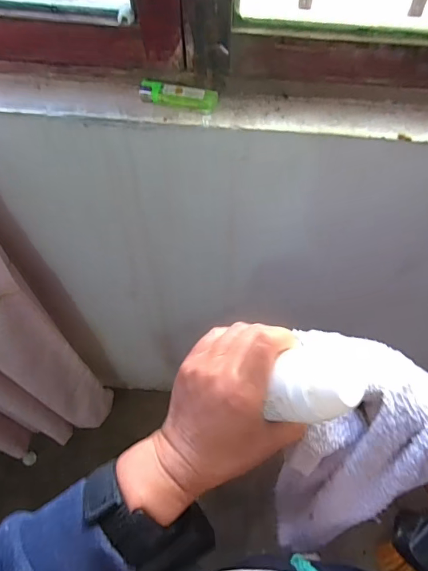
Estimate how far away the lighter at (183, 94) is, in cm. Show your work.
Endpoints: (139, 89), (217, 102)
Actual span ≈ 8.2 cm
Apparent span = √((217 − 139)² + (102 − 89)²) = 79 px
Focal length ≈ 430 px
Distance from the camera = focal length × actual span ÷ apparent span = 430 × 8.2 ÷ 79 = 44.6 cm
